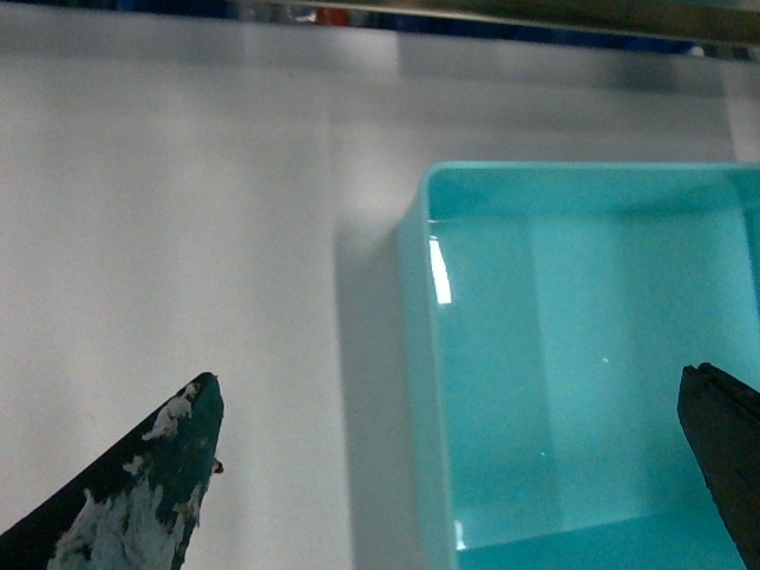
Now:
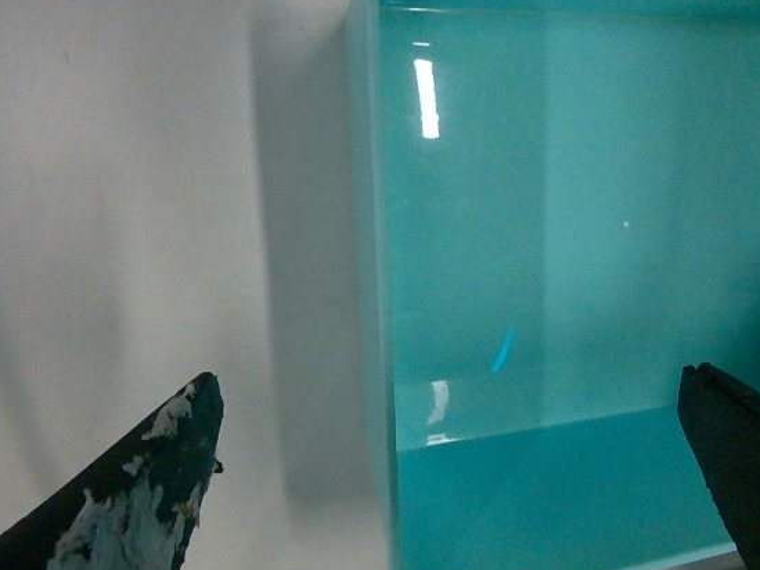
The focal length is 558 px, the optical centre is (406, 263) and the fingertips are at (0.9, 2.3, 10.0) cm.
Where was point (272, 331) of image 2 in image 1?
[347, 452]
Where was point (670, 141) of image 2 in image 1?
[626, 296]
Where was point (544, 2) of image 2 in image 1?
[526, 211]
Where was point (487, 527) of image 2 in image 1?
out of view
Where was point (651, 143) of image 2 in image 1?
[612, 298]
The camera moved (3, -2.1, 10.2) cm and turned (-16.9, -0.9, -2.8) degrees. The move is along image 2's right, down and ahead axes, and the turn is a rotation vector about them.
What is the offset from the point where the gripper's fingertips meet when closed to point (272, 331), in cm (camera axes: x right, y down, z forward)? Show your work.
Same point in image 1: (347, 452)
Lens distortion: small
Without the rotation = (347, 452) rotated by (16.9, 0.9, 2.8) degrees = (354, 278)
Shift in x = 354 - 272 = 82 px
Pixels from centre = 354 - 406 = -52 px
Depth = (focal length * move right - pixels from centre * move ahead) / shift = (558 * 3 - (-52) * 10.2) / 82 = (1674 - (-530.4)) / 82 = 2204.4 / 82 = 26.9 cm
Right of the camera = (x - centre x) * depth / focal length = (272 - 406) * 26.9 / 558 = -6.5 cm
Down from the camera = (y - centre y) * depth / focal length = (331 - 263) * 26.9 / 558 = 3.3 cm
From the fingertips = (right, down, depth) - fingertips = (-6.5, 3.3, 26.9) - (0.9, 2.3, 10.0) = (-7.4, 1.0, 16.9) cm
Between the fingers? no
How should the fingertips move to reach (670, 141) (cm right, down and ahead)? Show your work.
Same point in image 1: (626, 296)
Lens distortion: small
Without the rotation = (626, 296) rotated by (16.9, 0.9, 2.8) degrees = (644, 140)
Shift in x = 644 - 670 = -26 px
Pixels from centre = 644 - 406 = 238 px
Depth = (focal length * move right - pixels from centre * move ahead) / shift = (558 * 3 - 238 * 10.2) / (-26) = (1674 - 2427.6) / (-26) = -753.6 / (-26) = 29.0 cm
Right of the camera: about 13.9 cm
Down from the camera: about -6.5 cm
From the fingertips = (right, down, depth) - fingertips = (13.9, -6.5, 29.0) - (0.9, 2.3, 10.0) = (13.0, -8.8, 19.0) cm
Between the fingers? no
